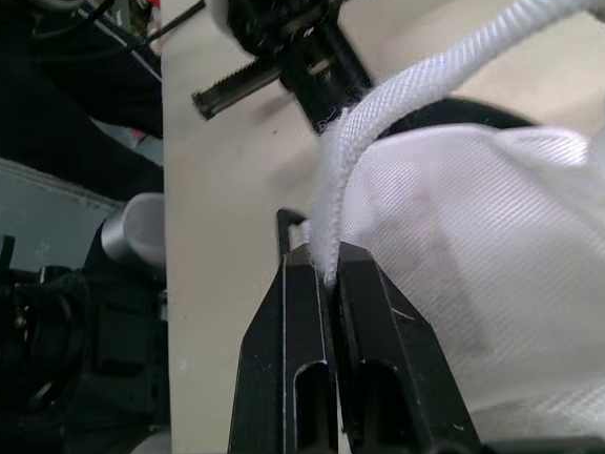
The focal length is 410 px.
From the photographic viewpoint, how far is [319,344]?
0.207 feet

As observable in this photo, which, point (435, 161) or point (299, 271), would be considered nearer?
point (299, 271)

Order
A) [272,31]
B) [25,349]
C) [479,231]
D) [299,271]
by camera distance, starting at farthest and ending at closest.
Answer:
[25,349]
[272,31]
[479,231]
[299,271]

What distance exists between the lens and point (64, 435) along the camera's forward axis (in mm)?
300

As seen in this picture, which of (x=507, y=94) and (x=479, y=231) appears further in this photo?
(x=507, y=94)

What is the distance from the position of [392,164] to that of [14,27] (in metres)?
0.284

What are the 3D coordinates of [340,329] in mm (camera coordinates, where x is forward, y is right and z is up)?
(70, 6, -17)

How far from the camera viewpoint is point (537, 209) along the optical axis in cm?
10.4

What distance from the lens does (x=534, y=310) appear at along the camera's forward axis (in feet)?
0.306

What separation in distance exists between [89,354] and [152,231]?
13.0 cm

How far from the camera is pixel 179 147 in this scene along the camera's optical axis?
0.906 ft

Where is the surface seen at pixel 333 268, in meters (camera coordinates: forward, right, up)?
(0.075, 0.006, -0.008)

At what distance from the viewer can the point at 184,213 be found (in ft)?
0.838

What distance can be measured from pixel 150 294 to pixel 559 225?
371 millimetres

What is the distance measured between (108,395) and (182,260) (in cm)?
16.3

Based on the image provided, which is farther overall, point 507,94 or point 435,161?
point 507,94

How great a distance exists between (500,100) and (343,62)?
76 millimetres

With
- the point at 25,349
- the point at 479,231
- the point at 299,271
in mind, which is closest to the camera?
the point at 299,271

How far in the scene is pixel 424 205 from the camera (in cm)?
12.0

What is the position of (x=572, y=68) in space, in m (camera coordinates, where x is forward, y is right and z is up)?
(0.175, 0.116, 0.068)

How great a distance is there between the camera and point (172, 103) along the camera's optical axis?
294mm

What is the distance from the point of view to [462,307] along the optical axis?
10.0 cm
